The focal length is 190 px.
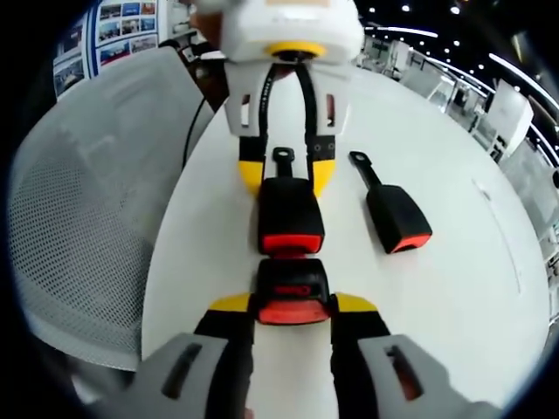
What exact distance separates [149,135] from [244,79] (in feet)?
0.56

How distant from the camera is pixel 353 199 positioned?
193mm

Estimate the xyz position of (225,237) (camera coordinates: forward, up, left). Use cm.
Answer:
(16.1, -2.1, 5.4)

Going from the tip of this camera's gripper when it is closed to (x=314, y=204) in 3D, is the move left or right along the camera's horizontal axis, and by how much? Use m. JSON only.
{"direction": "right", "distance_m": 0.020}

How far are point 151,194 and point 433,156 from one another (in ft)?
1.62

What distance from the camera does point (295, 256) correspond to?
5.47 inches

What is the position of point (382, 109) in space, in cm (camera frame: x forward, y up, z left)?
(40.7, 29.4, -27.1)

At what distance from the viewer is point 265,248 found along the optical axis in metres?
0.14

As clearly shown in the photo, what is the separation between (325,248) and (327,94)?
12.8 centimetres

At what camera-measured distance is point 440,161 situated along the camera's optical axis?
273mm

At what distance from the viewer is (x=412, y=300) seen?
0.13 metres

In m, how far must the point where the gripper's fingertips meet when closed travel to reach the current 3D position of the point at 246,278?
0.04

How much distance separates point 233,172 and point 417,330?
25.8cm

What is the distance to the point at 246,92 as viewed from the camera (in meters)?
0.11

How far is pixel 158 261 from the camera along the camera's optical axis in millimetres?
141

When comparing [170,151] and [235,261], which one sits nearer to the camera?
[235,261]

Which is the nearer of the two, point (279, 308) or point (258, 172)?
point (279, 308)

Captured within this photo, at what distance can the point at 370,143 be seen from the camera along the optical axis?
0.27 m

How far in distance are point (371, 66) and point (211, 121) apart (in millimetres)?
5230

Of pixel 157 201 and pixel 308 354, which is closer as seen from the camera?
pixel 308 354

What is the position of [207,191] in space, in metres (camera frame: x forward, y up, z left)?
(0.194, 0.025, 0.087)

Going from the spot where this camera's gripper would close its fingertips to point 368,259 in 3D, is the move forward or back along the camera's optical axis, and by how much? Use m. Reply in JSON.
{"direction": "forward", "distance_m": 0.026}

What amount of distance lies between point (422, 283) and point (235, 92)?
233 millimetres

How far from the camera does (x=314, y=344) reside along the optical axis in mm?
110

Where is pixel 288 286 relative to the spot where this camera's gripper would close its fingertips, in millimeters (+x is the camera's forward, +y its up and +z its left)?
(-18, 17, 2)

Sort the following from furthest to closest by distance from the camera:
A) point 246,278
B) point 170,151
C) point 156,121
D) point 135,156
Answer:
1. point 170,151
2. point 156,121
3. point 135,156
4. point 246,278

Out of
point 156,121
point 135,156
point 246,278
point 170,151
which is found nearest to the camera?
point 246,278
